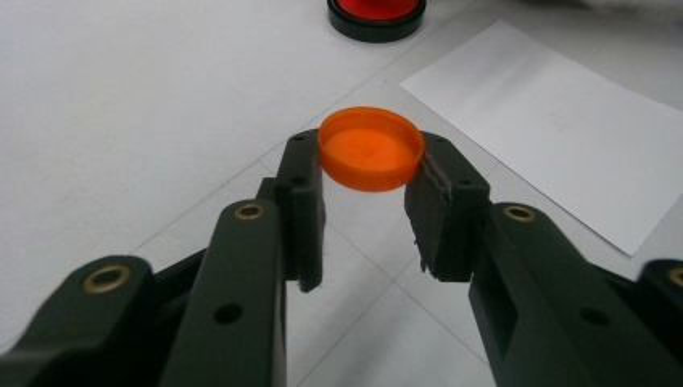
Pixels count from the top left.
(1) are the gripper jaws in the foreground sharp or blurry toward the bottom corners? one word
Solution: Blurry
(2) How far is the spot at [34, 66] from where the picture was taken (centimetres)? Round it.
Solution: 22 centimeters.
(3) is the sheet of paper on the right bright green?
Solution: no, it's white
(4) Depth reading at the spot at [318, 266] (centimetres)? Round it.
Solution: 9 centimeters.
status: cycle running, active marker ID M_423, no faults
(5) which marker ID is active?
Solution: The active marker ID is M_423.
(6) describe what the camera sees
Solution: A dark two-jaw gripper holds a shallow orange round cap above a pale surface with thin lines, with a sheet of paper and a red and black round object beyond.
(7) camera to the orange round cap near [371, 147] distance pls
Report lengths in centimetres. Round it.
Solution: 10 centimeters.
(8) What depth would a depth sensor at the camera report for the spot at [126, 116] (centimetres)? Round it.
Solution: 20 centimeters.
